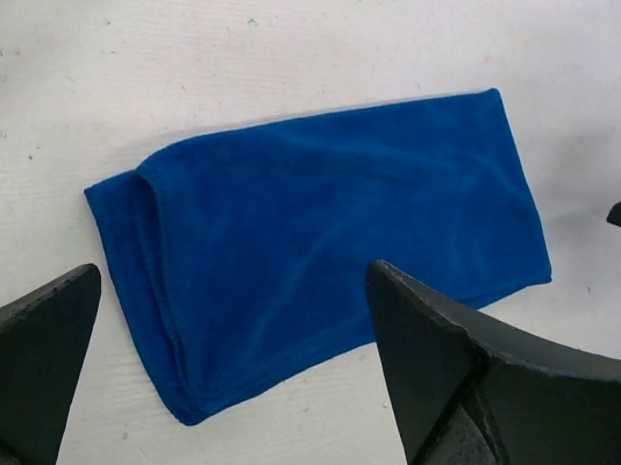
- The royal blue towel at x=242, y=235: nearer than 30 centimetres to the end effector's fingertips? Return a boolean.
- True
